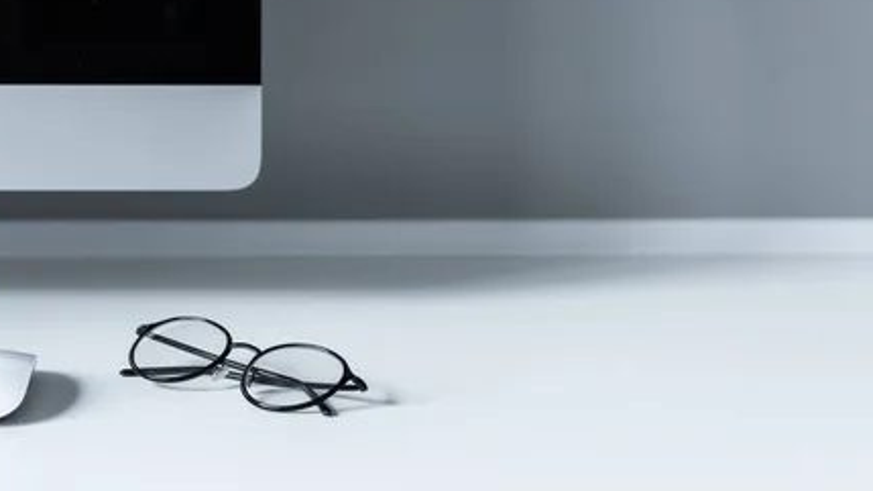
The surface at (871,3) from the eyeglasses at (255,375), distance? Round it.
22 inches
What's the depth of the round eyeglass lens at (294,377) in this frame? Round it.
35 inches
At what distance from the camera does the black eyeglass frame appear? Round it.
36 inches
